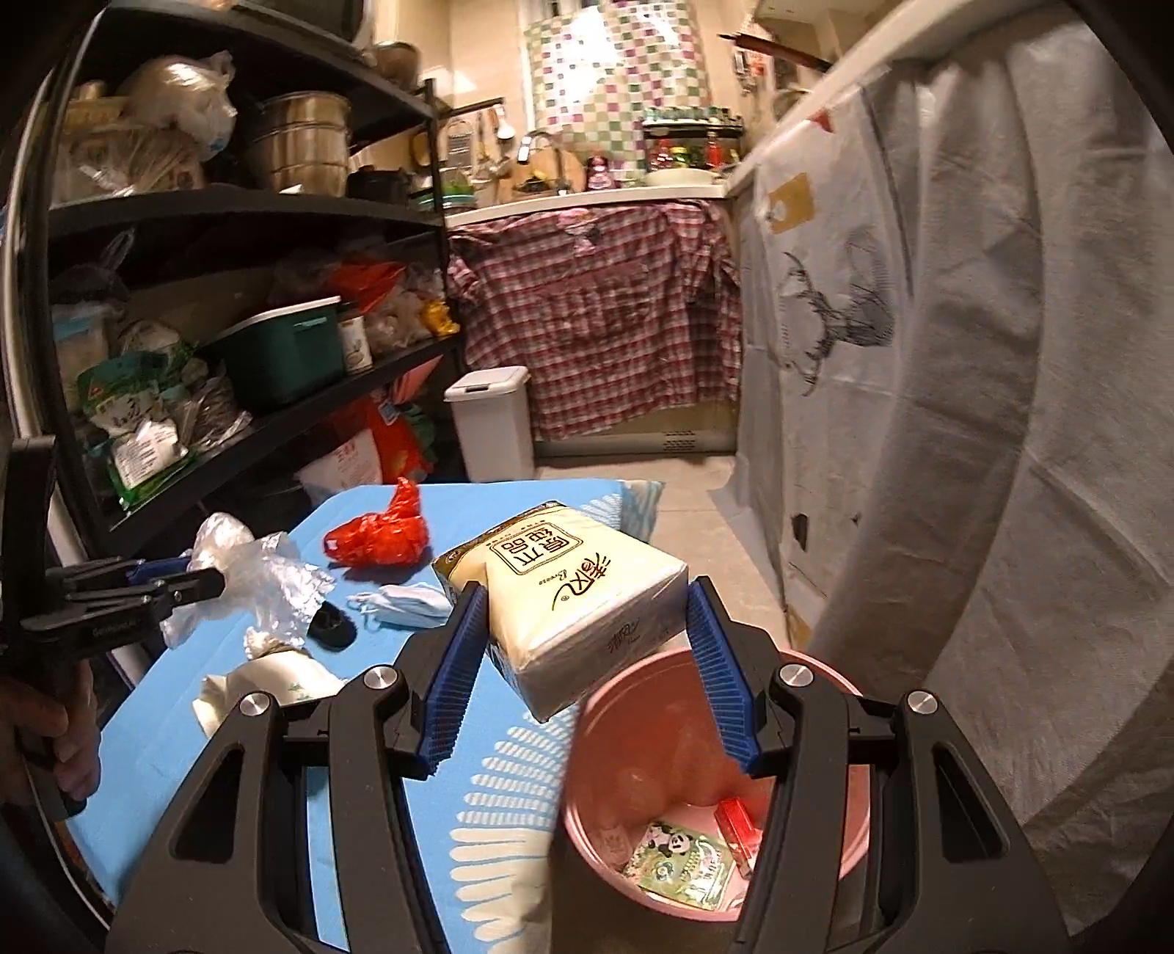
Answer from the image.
Before I do anything, I need to know how wide the pale tissue pack seen at (580, 597) is. Report lengths in centimeters. Tell me briefly.
=> To fit around the pale tissue pack seen at (580, 597), the fingers should spread 4.9 cm.
How far is the pale tissue pack seen at (580, 597) from me, looking through this camera, in centimeters? Tell me briefly.
=> The depth of the pale tissue pack seen at (580, 597) is 11.0 cm.
